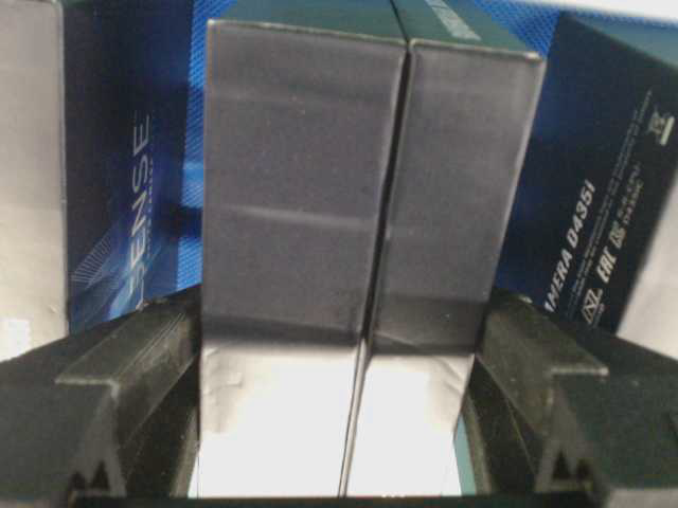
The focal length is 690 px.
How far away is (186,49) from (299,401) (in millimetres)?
135

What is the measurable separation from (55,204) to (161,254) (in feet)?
0.33

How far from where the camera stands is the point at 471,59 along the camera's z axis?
0.10 meters

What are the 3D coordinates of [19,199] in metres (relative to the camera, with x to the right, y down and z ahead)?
(-0.057, -0.012, 0.125)

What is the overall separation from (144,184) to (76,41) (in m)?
0.07

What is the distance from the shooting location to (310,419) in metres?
0.14

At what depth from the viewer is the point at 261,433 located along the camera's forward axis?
13.7 cm

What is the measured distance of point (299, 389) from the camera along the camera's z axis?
0.432 ft

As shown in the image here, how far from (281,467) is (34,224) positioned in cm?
6.8

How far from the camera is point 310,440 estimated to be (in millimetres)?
138

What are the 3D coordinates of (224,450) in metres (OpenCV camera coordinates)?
(-0.022, 0.037, 0.140)

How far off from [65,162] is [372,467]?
3.32 inches

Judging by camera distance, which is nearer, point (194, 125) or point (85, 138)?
point (85, 138)

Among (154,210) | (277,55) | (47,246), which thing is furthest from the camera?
(154,210)

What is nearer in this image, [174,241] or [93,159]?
[93,159]

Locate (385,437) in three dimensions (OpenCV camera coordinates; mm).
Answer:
(10, 34, 138)

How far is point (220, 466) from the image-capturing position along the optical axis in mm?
142

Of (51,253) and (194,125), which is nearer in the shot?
(51,253)

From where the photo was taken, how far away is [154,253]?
0.21 meters

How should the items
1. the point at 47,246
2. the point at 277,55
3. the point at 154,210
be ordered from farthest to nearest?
the point at 154,210, the point at 47,246, the point at 277,55

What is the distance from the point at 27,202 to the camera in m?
0.12

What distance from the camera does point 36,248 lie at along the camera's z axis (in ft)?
0.42
